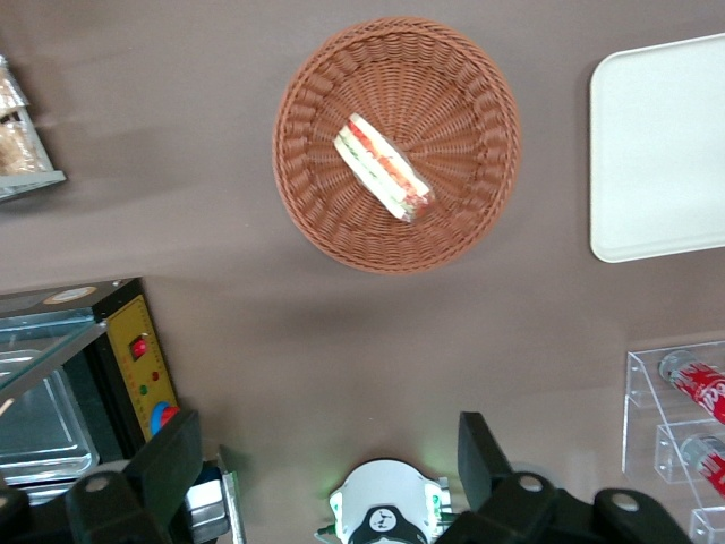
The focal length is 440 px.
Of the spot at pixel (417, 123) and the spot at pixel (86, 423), the spot at pixel (86, 423) is higher.
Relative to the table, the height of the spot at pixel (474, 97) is 21 millimeters.
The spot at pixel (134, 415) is 110 millimeters above the table.
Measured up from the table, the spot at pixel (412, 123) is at 17 millimeters.
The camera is 595 millimeters above the table.
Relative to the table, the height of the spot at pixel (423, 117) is 15 millimeters.
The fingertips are 458 millimeters off the table.
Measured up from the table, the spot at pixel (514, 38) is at 0 millimeters.
